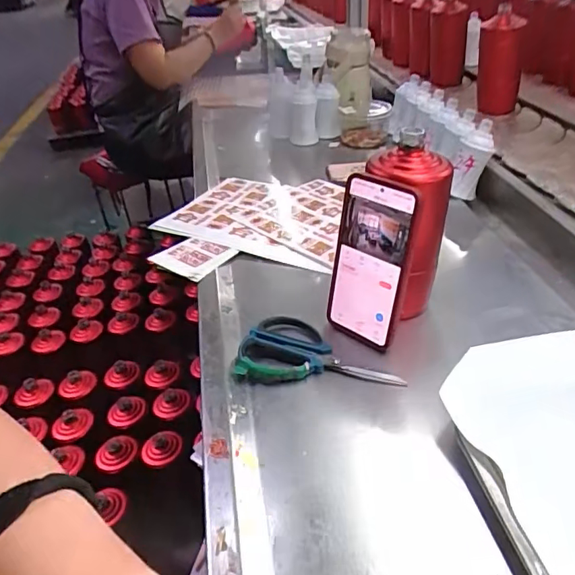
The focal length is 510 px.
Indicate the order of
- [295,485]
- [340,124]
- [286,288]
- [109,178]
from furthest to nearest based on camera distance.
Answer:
[109,178]
[340,124]
[286,288]
[295,485]

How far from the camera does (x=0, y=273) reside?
5.052ft

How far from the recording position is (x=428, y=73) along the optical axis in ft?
4.780

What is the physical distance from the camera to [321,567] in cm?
35.1

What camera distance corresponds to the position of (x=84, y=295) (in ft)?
4.594

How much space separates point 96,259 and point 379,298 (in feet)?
3.979

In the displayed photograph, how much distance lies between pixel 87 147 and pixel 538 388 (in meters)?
2.667

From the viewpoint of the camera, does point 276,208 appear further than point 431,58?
No

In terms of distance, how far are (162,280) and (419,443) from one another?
3.627ft

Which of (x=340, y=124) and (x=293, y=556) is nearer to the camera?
(x=293, y=556)

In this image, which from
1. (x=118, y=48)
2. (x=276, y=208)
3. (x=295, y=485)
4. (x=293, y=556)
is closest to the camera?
(x=293, y=556)

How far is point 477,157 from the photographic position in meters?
0.817

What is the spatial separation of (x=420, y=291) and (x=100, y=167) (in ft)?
4.808

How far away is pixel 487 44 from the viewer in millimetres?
1079

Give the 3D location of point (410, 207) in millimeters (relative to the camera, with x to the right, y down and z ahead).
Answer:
(110, -72, 455)

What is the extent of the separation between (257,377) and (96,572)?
11.09 inches

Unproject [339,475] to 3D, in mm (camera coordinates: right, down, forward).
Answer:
(42, 151, 410)

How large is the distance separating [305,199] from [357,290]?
0.341m

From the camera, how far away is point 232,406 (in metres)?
0.470

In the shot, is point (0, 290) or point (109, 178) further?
point (109, 178)

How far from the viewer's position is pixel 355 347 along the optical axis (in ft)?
1.781

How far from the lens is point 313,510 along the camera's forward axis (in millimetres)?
386

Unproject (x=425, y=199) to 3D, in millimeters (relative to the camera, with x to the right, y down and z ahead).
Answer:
(128, -82, 472)
